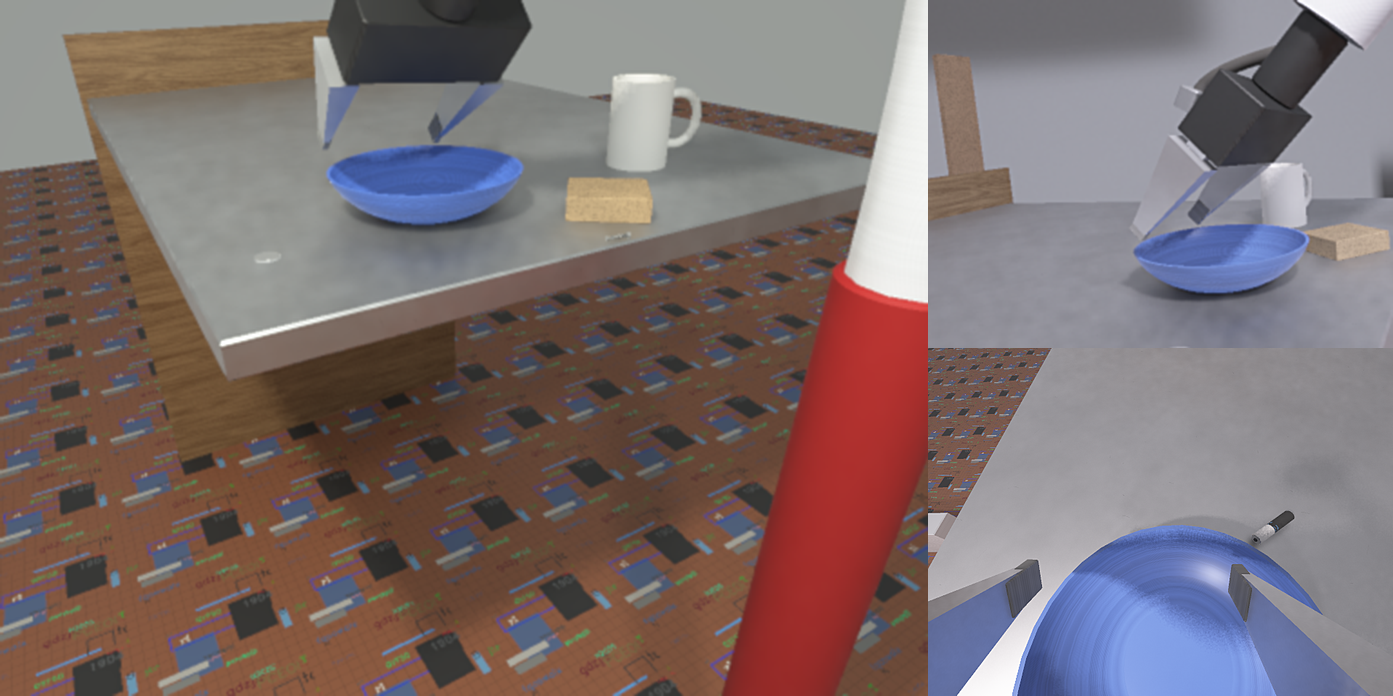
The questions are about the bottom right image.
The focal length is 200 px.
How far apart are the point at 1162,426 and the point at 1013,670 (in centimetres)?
28.9

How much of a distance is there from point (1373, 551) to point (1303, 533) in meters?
0.056

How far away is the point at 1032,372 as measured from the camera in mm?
2087

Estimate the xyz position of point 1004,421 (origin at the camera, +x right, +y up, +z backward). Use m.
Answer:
(-1.302, 0.841, -1.709)

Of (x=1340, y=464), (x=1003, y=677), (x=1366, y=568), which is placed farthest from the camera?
(x=1340, y=464)

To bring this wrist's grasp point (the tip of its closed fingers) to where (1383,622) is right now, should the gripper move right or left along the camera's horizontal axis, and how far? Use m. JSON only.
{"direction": "right", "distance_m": 0.181}

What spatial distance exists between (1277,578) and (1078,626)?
14.1cm

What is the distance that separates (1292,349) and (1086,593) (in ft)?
1.625

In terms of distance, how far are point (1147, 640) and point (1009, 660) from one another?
0.105 m

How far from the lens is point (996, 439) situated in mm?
1606

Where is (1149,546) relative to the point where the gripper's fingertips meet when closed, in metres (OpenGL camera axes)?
(0.006, 0.011, -0.045)

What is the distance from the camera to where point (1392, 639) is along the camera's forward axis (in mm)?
148

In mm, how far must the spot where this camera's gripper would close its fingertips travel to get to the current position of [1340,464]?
258

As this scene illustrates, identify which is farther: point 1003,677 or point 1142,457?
point 1142,457

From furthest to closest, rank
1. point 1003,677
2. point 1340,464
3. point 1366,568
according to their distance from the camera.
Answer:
point 1340,464 → point 1366,568 → point 1003,677

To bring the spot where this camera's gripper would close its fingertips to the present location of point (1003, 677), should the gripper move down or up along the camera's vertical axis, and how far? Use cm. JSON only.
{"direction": "down", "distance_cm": 8.2}

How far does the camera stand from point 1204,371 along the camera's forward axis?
1.101 feet

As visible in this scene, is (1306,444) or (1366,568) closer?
(1366,568)

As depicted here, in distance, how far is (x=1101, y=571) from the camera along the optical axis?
15.3 cm

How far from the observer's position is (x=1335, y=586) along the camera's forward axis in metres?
0.167

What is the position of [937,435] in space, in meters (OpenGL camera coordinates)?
(-1.813, 0.707, -1.665)

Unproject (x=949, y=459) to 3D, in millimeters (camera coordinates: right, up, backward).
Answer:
(-1565, 461, -1516)

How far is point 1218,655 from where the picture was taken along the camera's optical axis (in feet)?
0.475

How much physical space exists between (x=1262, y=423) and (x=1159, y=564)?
23.4 cm

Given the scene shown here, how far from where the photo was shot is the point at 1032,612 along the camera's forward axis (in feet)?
0.554

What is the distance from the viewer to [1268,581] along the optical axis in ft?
0.468
